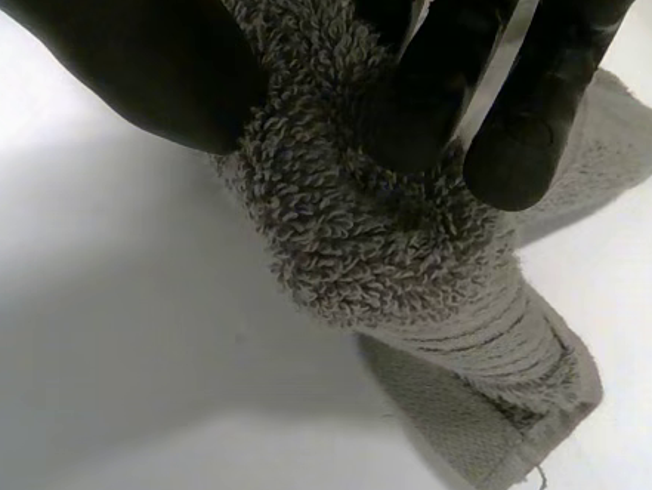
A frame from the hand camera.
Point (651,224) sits 43.1cm from the camera.
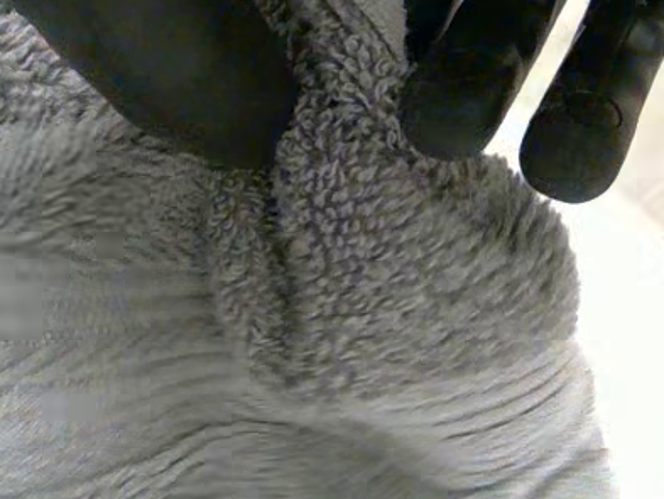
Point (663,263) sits 51.5cm from the camera.
